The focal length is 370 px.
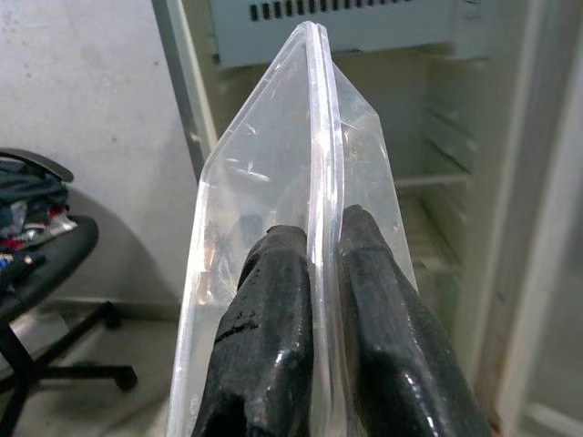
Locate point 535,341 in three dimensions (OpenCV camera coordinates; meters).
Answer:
(0.304, 0.156, 0.450)

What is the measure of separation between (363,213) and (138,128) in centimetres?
96.7

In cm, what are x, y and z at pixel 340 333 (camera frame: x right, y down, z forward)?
(1.0, 2.3, 7.1)

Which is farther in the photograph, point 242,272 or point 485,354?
point 485,354

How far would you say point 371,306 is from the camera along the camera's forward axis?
61mm

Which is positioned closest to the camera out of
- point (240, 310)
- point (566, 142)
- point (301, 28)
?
point (240, 310)

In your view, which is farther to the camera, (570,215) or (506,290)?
(506,290)

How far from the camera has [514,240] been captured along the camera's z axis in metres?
0.480

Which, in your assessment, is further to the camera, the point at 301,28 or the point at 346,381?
the point at 301,28

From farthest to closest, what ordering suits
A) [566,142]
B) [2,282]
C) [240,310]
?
[2,282] > [566,142] > [240,310]

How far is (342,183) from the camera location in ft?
0.300

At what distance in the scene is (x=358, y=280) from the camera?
2.58 inches

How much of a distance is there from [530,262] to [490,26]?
30.3 cm

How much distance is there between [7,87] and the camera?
3.076 feet

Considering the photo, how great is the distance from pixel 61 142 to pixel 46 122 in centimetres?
6.1

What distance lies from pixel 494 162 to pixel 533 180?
66mm

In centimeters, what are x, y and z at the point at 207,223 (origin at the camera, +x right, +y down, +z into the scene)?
(-4.6, 0.4, 20.2)

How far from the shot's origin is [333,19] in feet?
1.553

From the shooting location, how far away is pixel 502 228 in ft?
1.587

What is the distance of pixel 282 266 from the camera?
6.9cm

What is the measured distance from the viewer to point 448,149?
2.080ft

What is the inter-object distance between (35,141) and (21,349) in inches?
22.13

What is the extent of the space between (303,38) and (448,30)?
431 millimetres
